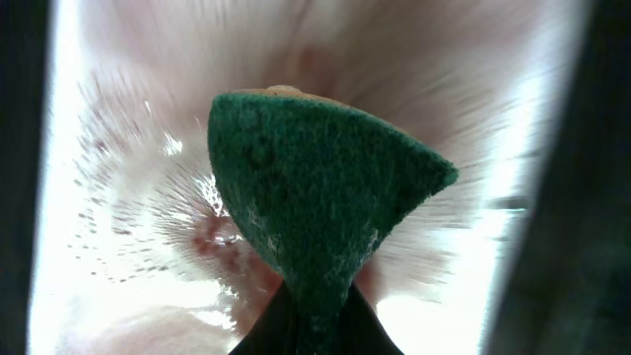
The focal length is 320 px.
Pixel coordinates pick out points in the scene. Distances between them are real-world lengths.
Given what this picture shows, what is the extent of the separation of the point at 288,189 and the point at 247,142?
1.5 centimetres

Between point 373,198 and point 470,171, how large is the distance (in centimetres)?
6.0

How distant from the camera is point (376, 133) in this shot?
2.98 inches

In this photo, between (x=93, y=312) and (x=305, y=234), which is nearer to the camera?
(x=305, y=234)

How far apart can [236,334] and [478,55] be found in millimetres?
137

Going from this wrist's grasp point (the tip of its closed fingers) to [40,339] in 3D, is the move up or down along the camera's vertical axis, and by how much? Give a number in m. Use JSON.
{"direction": "down", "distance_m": 0.029}

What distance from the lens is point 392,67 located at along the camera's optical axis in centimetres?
10.9

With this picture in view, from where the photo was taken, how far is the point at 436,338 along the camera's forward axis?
0.419ft

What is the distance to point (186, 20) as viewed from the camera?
0.345ft

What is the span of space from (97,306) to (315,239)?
10.5 centimetres

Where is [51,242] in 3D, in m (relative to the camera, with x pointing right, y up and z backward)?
(-0.099, -0.024, -0.118)

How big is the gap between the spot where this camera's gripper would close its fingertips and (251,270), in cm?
3.6

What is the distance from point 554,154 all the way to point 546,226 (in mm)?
27

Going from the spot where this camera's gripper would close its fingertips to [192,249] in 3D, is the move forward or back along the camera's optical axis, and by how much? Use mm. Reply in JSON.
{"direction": "forward", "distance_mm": 24}

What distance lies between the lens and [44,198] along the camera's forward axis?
115mm

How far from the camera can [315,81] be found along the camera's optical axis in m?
0.109

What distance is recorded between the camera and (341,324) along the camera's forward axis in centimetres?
7.2

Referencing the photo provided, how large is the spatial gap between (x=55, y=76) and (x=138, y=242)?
0.063 metres

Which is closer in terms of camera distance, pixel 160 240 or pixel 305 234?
pixel 305 234

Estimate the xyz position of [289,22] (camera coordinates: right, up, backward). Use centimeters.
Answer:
(-1.0, 5.2, -10.6)

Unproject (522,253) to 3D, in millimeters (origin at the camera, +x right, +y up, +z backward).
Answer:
(77, -29, -120)

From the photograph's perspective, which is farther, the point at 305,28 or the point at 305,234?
the point at 305,28

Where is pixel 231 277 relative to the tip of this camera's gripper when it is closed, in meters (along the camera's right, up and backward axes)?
(-0.032, -0.004, -0.026)

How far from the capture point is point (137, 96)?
4.30 inches

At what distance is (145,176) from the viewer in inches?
4.49
